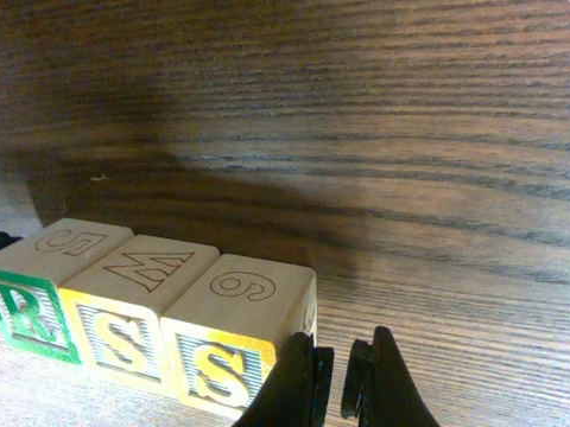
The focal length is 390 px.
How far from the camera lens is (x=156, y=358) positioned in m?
0.100

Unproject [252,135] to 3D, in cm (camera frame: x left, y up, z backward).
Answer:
(0.8, 2.0, -9.8)

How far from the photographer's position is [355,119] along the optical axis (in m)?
0.087

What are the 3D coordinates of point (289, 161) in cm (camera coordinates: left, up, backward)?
(-0.1, 1.3, -9.8)

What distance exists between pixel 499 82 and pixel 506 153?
0.015 m

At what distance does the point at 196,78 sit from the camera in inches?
3.83

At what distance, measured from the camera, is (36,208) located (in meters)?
0.141

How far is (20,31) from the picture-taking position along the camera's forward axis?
0.111m

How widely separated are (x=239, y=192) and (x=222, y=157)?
0.42 inches

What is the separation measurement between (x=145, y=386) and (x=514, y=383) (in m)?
0.101

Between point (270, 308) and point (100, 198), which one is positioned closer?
point (270, 308)

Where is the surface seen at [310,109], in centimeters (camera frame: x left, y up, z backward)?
(-0.6, 2.4, -9.0)

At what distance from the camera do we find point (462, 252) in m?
0.091

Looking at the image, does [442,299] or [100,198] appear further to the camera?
[100,198]

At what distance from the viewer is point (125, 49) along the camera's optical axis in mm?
101

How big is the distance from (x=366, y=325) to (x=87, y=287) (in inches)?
2.98

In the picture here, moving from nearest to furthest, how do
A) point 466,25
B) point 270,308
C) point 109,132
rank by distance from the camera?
point 466,25 < point 270,308 < point 109,132

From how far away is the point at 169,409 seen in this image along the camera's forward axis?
0.167 m

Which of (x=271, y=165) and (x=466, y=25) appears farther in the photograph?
(x=271, y=165)

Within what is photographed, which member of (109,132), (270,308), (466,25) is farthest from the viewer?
(109,132)

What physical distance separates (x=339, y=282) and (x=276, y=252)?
2.0 cm

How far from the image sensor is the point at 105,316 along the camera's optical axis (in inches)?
3.96

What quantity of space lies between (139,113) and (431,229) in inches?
3.26
